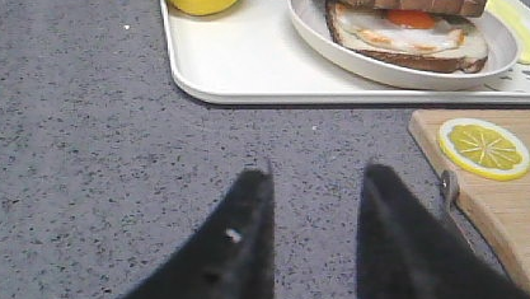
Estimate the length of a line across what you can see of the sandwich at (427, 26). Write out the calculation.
Real size ≈ 13.9 cm
Edge pixels: (326, 10), (483, 36)
Apparent size = sqrt((483 - 326)^2 + (36 - 10)^2) = 159 px
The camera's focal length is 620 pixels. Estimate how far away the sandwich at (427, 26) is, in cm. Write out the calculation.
Depth = focal length * real size / apparent size = 620 * 13.9 / 159 = 54.2 cm
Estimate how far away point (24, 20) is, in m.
0.47
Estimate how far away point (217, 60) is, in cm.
46.7
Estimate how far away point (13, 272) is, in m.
0.28
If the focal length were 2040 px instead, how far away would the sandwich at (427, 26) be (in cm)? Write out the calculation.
Depth = focal length * real size / apparent size = 2040 * 13.9 / 159 = 178.3 cm
